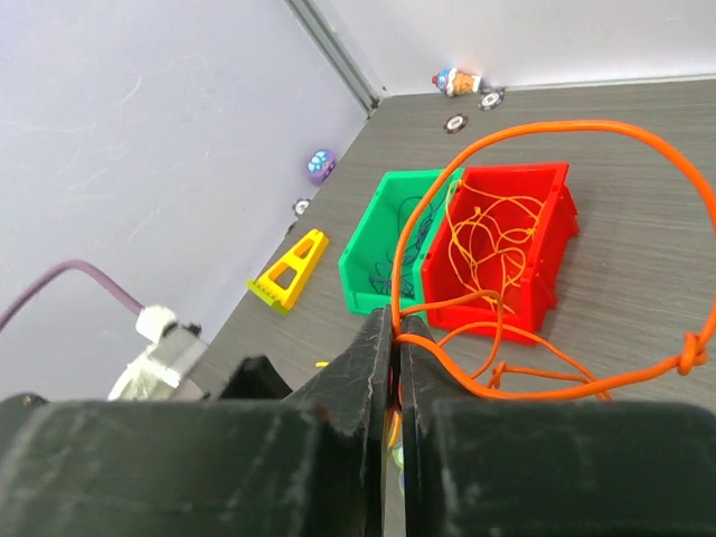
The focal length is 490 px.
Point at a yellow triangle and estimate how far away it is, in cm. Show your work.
Location: (279, 293)
Edge pixels: (264, 300), (327, 237)
Size in pixels = √((327 - 264)² + (300 - 237)²) = 89 px
Actual size ≈ 13.3 cm
Depth = focal length × actual size / size in pixels = 490 × 13.3 / 89 = 73.2 cm
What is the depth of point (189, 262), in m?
0.781
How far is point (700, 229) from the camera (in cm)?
45.4
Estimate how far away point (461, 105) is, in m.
0.770
